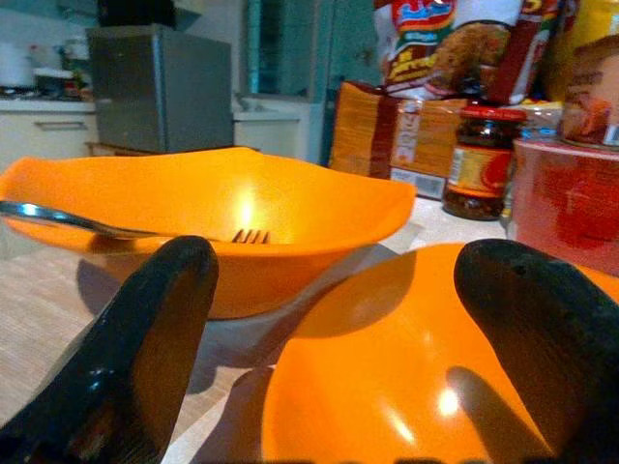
viewer distance to the spot at pixel (x=45, y=271) (cm)	22.0
range to the spot at pixel (x=502, y=433) (cm)	12.8
nearer of the spot at pixel (x=536, y=206) and the spot at pixel (x=269, y=333)	spot at pixel (x=269, y=333)
distance camera to the spot at pixel (x=458, y=60) (cm)	42.1
depth at the spot at pixel (x=210, y=191) (cm)	27.7
camera-to-spot at pixel (x=282, y=223) distance (cm)	26.4
